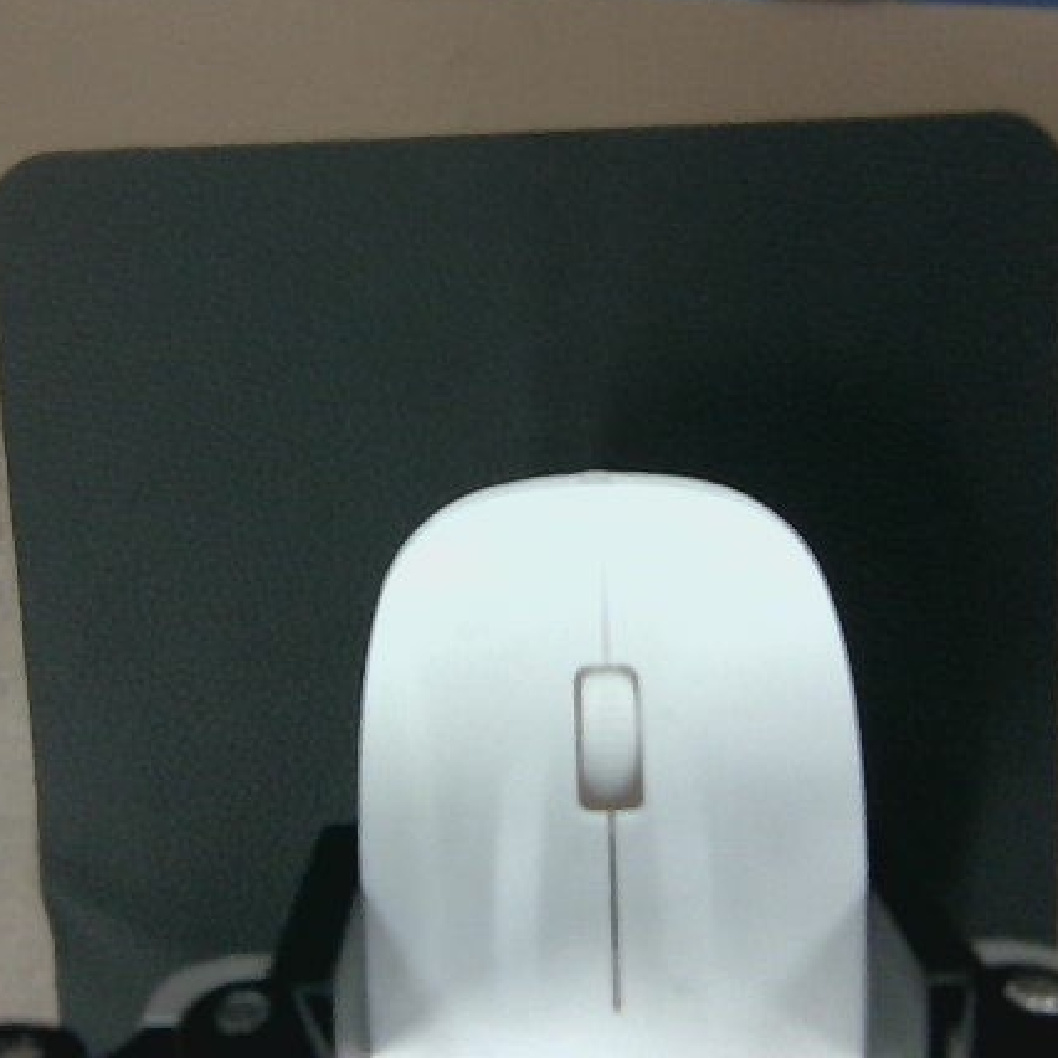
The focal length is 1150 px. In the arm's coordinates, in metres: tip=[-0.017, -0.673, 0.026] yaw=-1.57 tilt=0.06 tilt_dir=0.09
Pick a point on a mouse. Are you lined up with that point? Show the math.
Mouse: at (617, 828)
Going straight down, the gripper lands at: (600, 880)
Error right in the image ≈ 0.001 m
Error up in the image ≈ 0.018 m
Image right, in the arm's axes = (cos(yaw), sin(yaw)) = (cos(-1.57), sin(-1.57)) = (0.001, -1.000)
Image up, in the arm's axes = (-sin(yaw), cos(yaw)) = (1.000, 0.001)
Move = error right * image right + error up * image up = 0.001 * (0.001, -1.000) + 0.018 * (1.000, 0.001) = (0.018, -0.001) m
New position = tip + move = (-0.017, -0.673) + (0.018, -0.001) = (0.001, -0.674) m
Length of the move = sqrt(0.018^2 + (-0.001)^2) = 0.018 m
Lined up (within 0.02 m)? 0.018 < 0.02, so yes
